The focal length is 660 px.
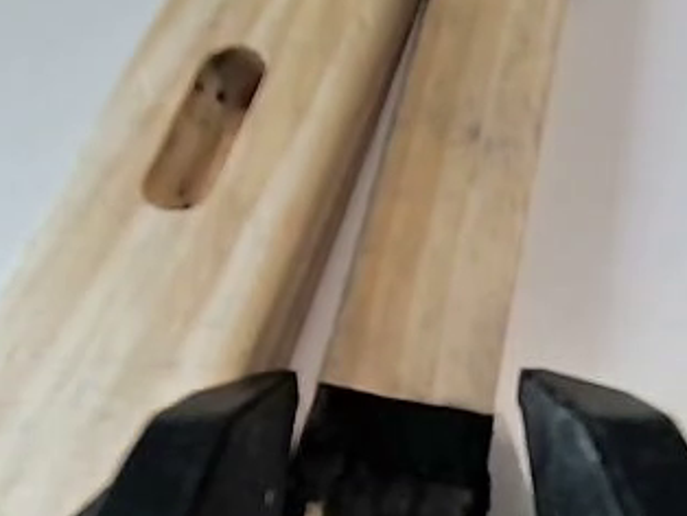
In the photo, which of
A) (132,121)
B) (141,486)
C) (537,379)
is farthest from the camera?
(132,121)

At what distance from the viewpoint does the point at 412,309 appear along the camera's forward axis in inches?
4.26

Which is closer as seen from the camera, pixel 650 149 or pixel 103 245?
pixel 103 245

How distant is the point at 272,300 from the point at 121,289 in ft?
0.07

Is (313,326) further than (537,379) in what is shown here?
Yes

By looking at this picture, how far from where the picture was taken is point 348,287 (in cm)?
11.2

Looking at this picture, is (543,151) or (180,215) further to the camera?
(543,151)

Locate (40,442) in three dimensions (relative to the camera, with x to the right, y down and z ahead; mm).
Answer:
(-41, 25, 91)

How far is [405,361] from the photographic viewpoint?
104mm

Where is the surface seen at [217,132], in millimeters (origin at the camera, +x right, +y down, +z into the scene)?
(-21, -21, 120)

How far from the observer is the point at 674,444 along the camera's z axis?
6.6 centimetres

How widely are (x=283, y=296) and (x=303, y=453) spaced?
2.5 centimetres

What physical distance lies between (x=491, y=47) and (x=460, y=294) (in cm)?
5.3

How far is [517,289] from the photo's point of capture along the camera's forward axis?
11.8 centimetres

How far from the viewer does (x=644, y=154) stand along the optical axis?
0.13 metres

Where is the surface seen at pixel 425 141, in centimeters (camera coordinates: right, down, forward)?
(1.5, -2.1, 12.4)

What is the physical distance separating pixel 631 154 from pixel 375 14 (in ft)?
0.18

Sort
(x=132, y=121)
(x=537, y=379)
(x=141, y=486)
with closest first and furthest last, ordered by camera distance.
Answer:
(x=141, y=486), (x=537, y=379), (x=132, y=121)

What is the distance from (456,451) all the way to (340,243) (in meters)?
0.05

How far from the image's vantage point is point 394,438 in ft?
0.32

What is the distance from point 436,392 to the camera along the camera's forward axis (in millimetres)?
101

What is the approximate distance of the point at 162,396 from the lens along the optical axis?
0.09m
